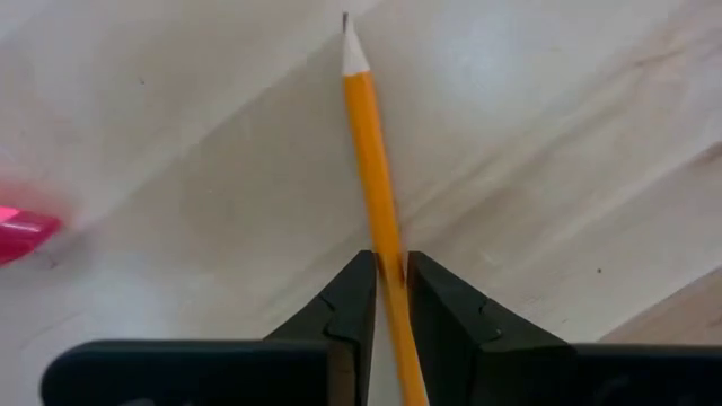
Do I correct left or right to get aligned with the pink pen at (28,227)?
left

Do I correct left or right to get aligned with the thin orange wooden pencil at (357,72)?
left

